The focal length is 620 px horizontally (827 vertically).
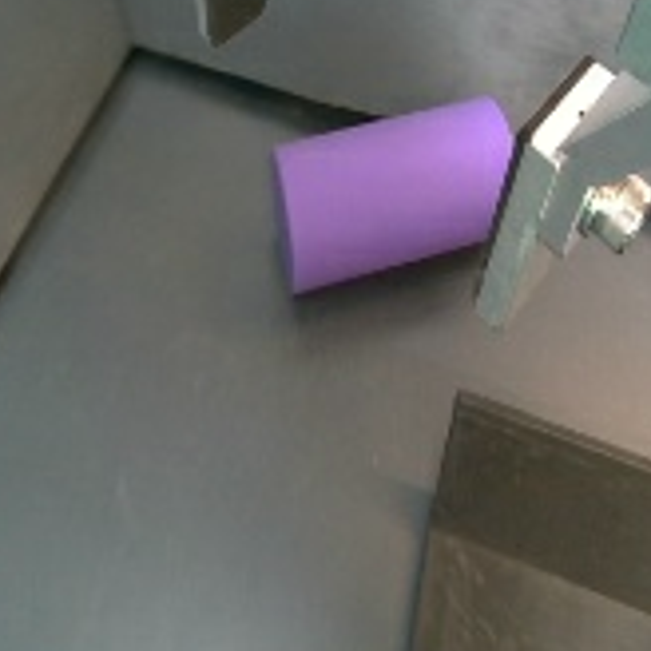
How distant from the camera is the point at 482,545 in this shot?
0.235 m

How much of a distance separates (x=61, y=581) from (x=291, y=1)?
229 millimetres

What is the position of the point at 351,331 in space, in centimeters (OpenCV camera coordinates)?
(1.1, 0.2, 27.8)

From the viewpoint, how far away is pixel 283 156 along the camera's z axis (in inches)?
10.00

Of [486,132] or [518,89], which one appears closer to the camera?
[486,132]

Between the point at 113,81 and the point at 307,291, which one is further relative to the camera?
the point at 113,81

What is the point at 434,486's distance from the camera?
25.1cm

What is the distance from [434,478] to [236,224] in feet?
0.424

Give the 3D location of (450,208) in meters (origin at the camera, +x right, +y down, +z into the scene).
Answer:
(0.053, -0.037, 0.261)

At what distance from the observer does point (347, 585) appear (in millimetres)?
235

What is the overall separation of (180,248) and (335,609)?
0.466ft

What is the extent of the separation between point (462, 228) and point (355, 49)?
0.099m

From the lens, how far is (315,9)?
12.40 inches

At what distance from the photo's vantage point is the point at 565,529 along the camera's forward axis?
0.227 metres

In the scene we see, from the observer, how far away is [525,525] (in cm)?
23.0

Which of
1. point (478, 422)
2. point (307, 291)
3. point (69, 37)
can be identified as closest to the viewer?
point (478, 422)

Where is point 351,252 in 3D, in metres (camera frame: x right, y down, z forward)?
(0.011, -0.023, 0.258)

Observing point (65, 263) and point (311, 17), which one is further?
point (311, 17)

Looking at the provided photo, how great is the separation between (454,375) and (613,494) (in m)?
0.073

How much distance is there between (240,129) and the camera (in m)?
0.327

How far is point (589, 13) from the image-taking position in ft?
0.957

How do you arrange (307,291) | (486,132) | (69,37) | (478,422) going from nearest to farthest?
1. (478,422)
2. (486,132)
3. (307,291)
4. (69,37)

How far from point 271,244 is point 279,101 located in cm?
7.5
